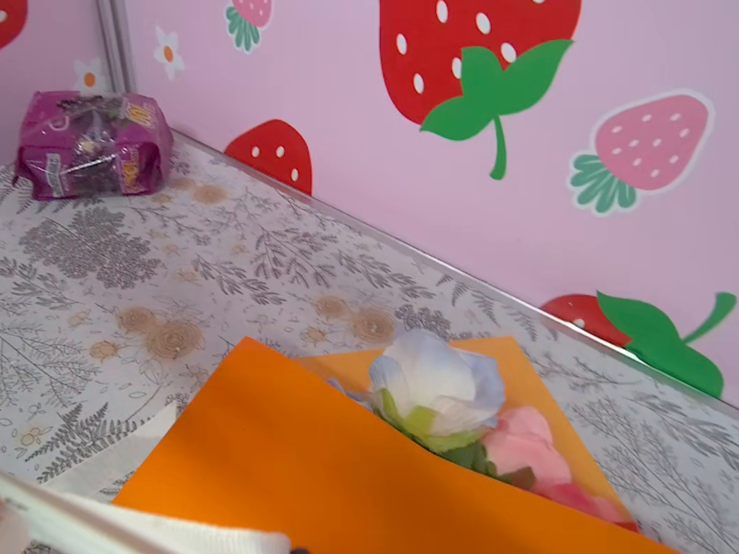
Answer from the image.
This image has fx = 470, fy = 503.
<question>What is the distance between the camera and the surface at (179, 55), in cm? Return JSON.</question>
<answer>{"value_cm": 61.4}</answer>
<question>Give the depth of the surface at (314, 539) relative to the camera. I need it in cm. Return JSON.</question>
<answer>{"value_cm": 22.8}</answer>
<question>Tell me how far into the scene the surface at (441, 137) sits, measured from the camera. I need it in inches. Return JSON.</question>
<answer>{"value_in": 19.0}</answer>
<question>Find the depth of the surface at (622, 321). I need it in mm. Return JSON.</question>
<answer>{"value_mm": 462}</answer>
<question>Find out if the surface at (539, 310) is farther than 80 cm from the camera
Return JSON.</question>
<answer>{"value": false}</answer>
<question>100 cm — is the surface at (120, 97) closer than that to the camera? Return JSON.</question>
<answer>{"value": true}</answer>
